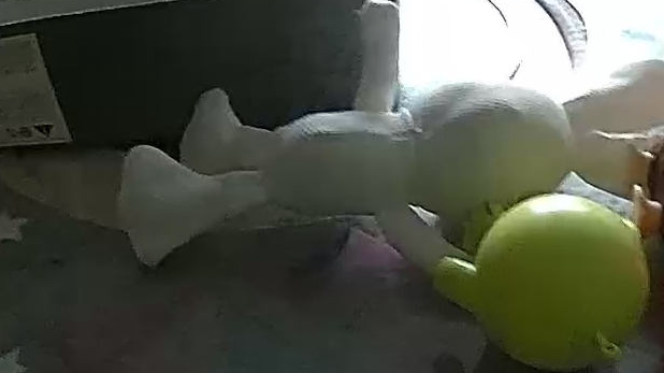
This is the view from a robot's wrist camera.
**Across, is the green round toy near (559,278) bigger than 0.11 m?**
no

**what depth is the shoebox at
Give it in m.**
0.278

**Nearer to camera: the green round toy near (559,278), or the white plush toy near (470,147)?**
green round toy

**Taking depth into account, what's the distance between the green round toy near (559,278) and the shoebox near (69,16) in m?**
0.210

